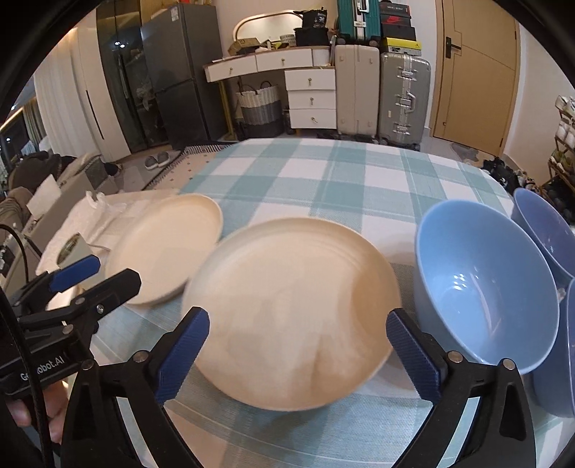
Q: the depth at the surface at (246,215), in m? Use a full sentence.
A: Looking through the camera, the surface at (246,215) is about 0.340m away.
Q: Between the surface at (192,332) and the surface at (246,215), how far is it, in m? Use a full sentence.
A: The actual distance between the surface at (246,215) and the surface at (192,332) is close to 0.272m.
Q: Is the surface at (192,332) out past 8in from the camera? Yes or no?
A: No
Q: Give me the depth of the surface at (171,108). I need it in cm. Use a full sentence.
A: The distance between the lens and the surface at (171,108) is 162.6cm.
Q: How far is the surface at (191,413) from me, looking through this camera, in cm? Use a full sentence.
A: The z-distance from the camera to the surface at (191,413) is 15.7cm.
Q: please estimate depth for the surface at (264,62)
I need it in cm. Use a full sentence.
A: The surface at (264,62) appears at a camera distance of 125.3cm.
